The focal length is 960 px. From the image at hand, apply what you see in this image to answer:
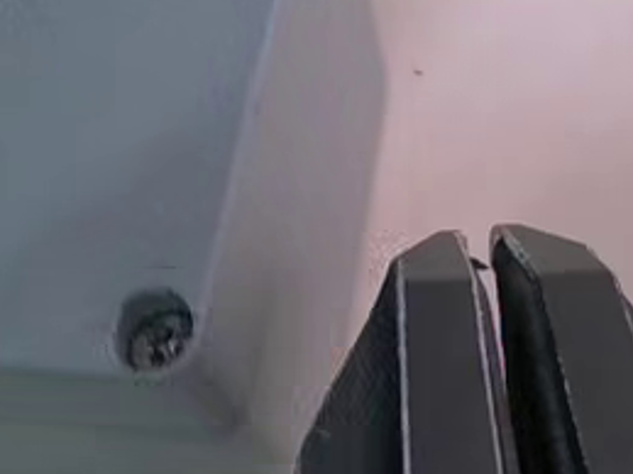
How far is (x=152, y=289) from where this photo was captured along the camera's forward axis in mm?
85

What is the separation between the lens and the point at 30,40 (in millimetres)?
101

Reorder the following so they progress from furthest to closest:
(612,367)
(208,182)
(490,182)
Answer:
1. (490,182)
2. (208,182)
3. (612,367)

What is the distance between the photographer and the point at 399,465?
0.06 m

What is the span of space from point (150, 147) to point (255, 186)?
11 millimetres

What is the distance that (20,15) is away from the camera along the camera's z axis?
0.338 ft

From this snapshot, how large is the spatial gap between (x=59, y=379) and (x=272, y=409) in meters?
0.03

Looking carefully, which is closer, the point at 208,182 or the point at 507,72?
the point at 208,182

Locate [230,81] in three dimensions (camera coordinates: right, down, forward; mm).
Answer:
(-8, -15, 94)

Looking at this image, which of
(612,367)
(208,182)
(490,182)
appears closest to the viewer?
(612,367)

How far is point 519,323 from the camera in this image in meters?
0.08

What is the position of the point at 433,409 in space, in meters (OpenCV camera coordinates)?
(0.008, 0.012, 0.067)

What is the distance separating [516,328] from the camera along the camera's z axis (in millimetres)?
77

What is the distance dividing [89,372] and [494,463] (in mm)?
37

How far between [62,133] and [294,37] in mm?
27

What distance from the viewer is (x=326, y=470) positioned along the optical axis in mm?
69

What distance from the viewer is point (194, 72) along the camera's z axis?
9.6 cm

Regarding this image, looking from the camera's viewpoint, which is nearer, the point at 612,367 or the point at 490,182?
the point at 612,367

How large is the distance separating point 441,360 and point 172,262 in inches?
1.05

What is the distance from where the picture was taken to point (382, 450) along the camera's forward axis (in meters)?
0.07

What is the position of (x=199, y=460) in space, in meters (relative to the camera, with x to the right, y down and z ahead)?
(-0.012, 0.024, 0.106)
